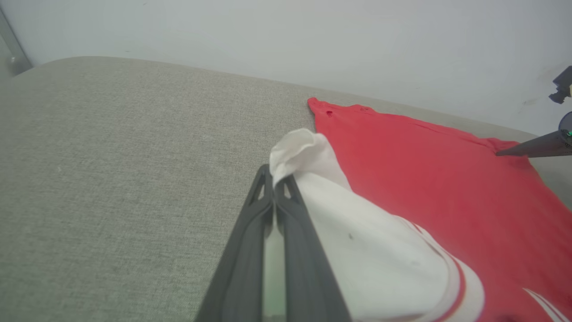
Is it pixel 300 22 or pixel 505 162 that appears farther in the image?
pixel 300 22

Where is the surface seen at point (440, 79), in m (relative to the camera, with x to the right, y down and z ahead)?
(0.420, -0.198, 0.575)

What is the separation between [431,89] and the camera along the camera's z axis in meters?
0.595

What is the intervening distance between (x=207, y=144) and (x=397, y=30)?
1.683ft

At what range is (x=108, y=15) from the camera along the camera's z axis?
0.480 metres

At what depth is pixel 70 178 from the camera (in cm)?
17.5

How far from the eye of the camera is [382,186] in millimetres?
234

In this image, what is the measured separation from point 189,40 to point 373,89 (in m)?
0.485

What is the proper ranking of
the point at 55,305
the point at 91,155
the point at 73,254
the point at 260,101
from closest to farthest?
the point at 55,305
the point at 73,254
the point at 91,155
the point at 260,101

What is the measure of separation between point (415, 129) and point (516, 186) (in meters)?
0.149

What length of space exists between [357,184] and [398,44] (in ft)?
1.507

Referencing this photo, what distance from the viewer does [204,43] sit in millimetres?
521

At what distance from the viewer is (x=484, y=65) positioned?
547 mm

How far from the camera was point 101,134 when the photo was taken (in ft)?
0.707

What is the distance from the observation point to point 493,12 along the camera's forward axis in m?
0.463

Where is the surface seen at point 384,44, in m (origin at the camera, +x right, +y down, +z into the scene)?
(0.239, -0.261, 0.517)

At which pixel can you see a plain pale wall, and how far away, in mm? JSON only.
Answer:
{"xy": [286, 44], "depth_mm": 521}

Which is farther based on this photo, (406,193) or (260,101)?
(260,101)
